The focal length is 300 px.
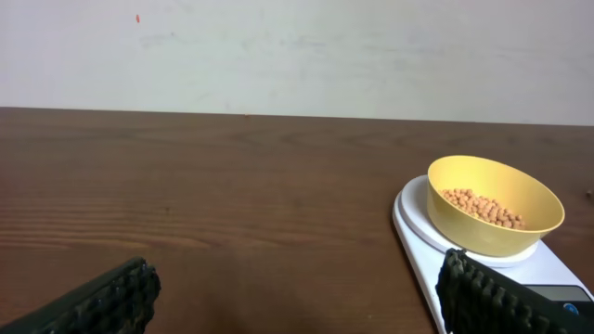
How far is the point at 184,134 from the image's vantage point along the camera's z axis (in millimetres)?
517

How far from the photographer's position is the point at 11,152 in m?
0.433

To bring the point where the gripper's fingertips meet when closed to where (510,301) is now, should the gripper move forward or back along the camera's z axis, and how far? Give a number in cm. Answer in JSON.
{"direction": "back", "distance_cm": 2.7}

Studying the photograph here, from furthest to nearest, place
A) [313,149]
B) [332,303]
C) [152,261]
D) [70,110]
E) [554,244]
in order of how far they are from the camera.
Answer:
1. [70,110]
2. [313,149]
3. [554,244]
4. [152,261]
5. [332,303]

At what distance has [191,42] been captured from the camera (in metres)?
0.529

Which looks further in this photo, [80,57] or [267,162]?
[80,57]

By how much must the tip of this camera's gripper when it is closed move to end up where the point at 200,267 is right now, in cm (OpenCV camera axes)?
(-9.4, 6.2, 19.4)

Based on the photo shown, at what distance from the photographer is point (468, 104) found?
64.2 cm

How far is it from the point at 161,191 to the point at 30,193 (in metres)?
0.151

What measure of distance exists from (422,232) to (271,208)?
0.174 metres

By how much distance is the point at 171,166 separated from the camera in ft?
1.423

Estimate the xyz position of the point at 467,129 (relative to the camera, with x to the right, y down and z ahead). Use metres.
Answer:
(0.351, -0.080, 0.629)

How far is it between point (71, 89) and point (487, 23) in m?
0.784

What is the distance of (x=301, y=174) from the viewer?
1.442 ft

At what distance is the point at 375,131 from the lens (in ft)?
1.922

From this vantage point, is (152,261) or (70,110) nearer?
(152,261)

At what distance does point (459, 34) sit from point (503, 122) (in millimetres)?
243

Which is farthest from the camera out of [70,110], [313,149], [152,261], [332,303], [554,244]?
[70,110]

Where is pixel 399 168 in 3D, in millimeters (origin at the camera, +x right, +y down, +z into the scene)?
(157, 1, 475)

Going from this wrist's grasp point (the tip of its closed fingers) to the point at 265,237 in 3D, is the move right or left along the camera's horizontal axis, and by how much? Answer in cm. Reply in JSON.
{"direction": "left", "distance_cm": 3.6}

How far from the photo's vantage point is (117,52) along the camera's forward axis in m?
0.526

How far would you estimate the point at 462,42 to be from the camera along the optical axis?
0.572 meters

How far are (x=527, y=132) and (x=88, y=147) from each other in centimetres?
83.8

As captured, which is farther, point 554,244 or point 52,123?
point 52,123

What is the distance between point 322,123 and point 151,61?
1.095ft

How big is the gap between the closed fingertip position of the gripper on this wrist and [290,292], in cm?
19.6

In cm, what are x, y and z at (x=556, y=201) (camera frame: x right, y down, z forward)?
(24.0, 3.2, 27.9)
